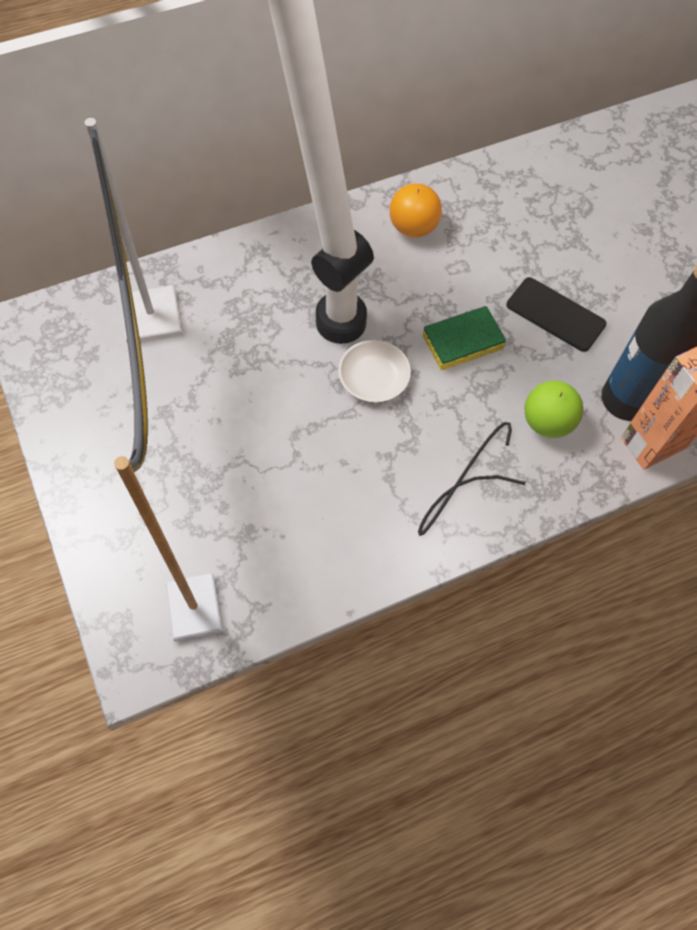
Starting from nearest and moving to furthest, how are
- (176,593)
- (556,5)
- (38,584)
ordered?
(176,593), (556,5), (38,584)

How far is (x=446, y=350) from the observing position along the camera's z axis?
1.23 meters

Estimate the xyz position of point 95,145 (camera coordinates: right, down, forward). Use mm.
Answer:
(-280, -353, 944)

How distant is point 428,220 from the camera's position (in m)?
1.29

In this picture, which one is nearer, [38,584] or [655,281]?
[655,281]

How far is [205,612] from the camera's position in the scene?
106.3 cm

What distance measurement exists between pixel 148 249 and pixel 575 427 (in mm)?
803

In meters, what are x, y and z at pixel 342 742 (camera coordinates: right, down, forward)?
(-0.013, 0.598, 1.840)

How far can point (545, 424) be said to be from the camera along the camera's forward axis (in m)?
1.15

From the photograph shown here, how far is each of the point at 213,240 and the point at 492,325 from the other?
0.45 m

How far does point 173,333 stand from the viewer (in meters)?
1.25

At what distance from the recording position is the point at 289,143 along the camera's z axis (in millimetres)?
1412

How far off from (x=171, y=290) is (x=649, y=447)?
718mm

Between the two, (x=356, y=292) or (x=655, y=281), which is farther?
(x=655, y=281)

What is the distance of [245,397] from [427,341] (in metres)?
0.28

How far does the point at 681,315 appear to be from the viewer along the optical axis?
3.330ft

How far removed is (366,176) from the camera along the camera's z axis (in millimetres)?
1560
